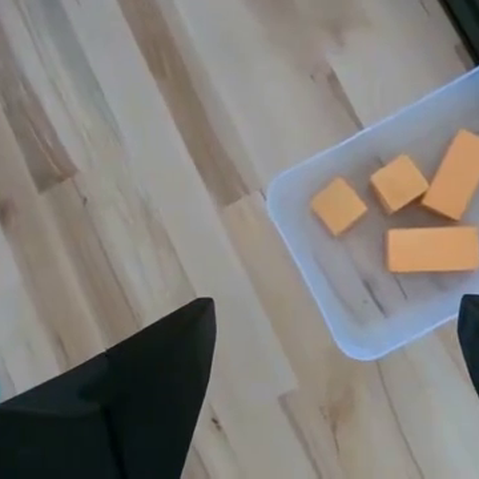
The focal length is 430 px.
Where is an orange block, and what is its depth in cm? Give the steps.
Pixel: (458, 177)
Edges: (440, 212), (478, 136)
Size in pixels = √((478 - 440)² + (212 - 136)²) = 85 px
Real size ≈ 6.0 cm
Depth = focal length × real size / size in pixels = 430 × 6.0 / 85 = 30.4 cm
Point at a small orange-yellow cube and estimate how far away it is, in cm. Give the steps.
Pixel: (339, 208)
Edges: (324, 189), (353, 224)
Size in pixels = √((353 - 324)² + (224 - 189)²) = 45 px
Real size ≈ 3.2 cm
Depth = focal length × real size / size in pixels = 430 × 3.2 / 45 = 30.6 cm
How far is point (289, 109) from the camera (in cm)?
34.0
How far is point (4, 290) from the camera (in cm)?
36.4
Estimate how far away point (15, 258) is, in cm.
36.4
